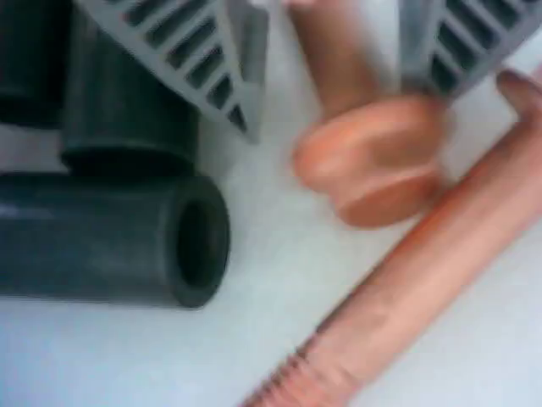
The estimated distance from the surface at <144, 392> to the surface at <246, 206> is 3in.
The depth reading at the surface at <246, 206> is 5in.
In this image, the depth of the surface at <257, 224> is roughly 5in.
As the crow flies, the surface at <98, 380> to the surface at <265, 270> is 3in.
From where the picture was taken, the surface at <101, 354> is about 5in away.
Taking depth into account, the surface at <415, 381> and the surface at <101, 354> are 5in apart.
